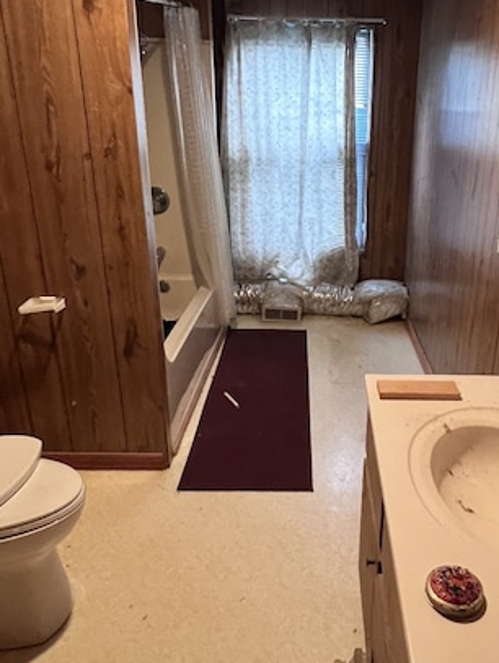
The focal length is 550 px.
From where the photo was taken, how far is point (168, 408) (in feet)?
7.83

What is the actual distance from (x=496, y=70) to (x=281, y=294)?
88.0 inches

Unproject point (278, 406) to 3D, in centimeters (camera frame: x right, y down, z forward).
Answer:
(17, 38, 281)

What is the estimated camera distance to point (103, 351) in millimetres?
2251

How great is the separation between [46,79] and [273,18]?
84.9 inches

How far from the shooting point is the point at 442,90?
2.76 m

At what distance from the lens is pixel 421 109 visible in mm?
3345

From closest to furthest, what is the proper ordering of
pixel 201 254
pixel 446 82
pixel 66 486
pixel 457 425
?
pixel 457 425 < pixel 66 486 < pixel 446 82 < pixel 201 254

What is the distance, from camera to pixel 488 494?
1.11m

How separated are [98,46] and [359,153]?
2.33m

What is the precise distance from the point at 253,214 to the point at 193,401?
1674 mm

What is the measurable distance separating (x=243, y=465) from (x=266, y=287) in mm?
1884

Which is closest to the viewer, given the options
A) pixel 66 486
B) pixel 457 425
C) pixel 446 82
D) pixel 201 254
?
pixel 457 425

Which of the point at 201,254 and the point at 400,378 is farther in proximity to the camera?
the point at 201,254

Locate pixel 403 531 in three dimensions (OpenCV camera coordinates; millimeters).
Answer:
(261, 330, 878)

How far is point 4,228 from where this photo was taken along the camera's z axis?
83.0 inches

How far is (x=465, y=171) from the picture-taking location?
232cm

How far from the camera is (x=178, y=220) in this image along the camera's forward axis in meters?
3.50

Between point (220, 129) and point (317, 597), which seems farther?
point (220, 129)

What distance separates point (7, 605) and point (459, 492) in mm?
1265

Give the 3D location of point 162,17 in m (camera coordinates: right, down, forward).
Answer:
(-0.44, -1.73, 3.08)

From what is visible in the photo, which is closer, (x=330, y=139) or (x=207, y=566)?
(x=207, y=566)

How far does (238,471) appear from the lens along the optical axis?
2.33 m
